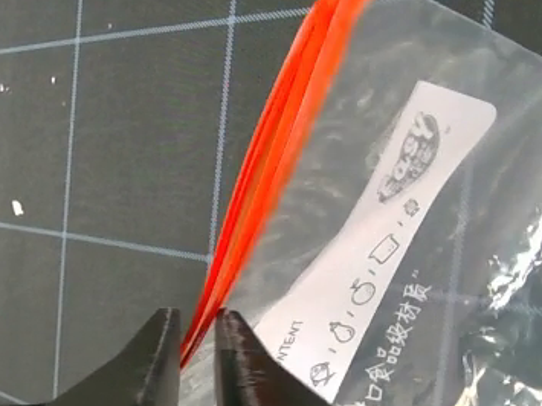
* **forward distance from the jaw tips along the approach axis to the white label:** 5 cm
